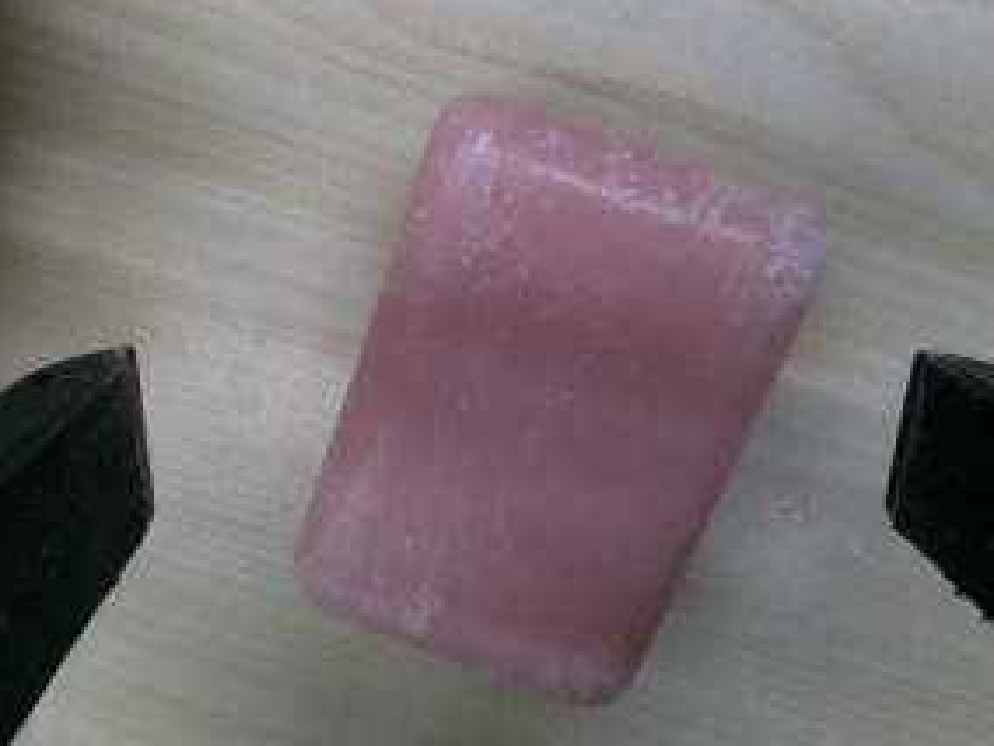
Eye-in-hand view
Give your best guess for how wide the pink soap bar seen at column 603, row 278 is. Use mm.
50 millimetres

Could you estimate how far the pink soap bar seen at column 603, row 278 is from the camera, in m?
0.095 metres

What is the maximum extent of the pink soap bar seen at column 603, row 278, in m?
0.073 metres

